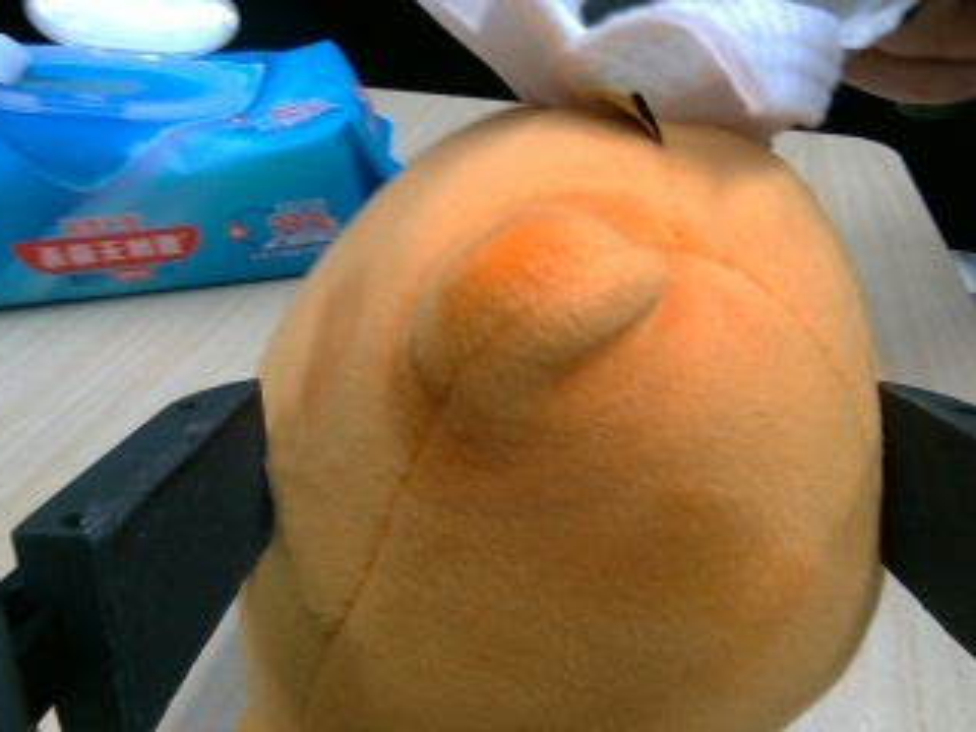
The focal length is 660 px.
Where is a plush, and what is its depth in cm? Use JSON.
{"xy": [571, 413], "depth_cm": 7.0}
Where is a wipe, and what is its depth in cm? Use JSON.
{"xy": [730, 62], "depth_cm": 8.9}
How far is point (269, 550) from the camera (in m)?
0.089
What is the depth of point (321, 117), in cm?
24.7
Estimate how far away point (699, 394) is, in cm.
7.0
